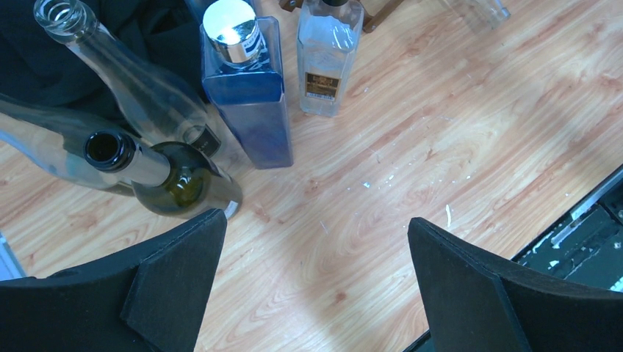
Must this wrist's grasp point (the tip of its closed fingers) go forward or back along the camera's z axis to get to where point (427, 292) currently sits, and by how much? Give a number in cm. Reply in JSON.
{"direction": "back", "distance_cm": 2.9}

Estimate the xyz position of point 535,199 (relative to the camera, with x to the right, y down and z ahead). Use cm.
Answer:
(35.1, 3.3, 50.6)

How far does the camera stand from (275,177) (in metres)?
0.495

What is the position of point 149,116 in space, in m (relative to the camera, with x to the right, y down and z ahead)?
(-0.175, -0.065, 0.329)

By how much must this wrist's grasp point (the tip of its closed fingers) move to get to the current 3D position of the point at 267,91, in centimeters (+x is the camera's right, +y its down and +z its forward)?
(-3.8, -8.6, 9.4)

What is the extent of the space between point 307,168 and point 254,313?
0.753ft

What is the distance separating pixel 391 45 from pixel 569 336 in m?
0.560

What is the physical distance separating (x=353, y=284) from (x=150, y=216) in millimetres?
322

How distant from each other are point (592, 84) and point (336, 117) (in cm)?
45.6

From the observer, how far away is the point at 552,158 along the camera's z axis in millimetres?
520

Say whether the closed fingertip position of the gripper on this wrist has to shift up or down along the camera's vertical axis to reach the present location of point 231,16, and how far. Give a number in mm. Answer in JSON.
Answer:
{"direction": "up", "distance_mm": 121}

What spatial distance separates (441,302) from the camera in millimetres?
107

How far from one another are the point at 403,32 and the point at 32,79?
0.568m

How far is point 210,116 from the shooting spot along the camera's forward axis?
41.7cm

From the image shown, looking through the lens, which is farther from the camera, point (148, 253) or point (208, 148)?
point (208, 148)

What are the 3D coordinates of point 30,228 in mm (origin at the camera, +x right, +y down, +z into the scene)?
(-425, 73, 464)

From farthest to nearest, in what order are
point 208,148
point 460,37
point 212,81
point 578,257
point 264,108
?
point 460,37, point 578,257, point 208,148, point 264,108, point 212,81

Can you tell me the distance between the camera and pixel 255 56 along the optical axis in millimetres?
219

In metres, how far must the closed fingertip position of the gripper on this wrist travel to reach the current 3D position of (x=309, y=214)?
0.340

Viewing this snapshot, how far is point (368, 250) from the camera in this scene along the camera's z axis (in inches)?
18.96

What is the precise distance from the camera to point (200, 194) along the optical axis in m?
0.305

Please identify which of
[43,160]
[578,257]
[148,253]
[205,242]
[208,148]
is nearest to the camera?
[148,253]

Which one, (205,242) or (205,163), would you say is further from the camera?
(205,163)

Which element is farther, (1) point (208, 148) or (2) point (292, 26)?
(2) point (292, 26)

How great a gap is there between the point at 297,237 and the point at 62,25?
0.361 meters

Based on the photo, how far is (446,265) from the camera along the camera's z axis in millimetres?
103

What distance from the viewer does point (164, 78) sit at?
0.317 metres
